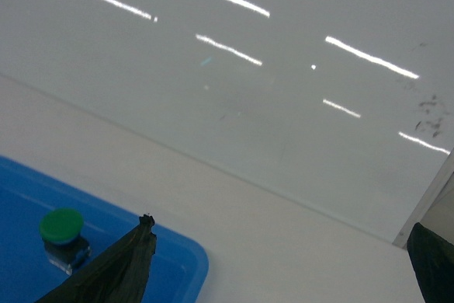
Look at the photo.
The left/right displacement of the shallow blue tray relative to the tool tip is 0.29 metres to the left.
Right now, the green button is 0.28 metres from the gripper tips.
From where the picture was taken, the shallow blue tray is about 0.38 metres away.
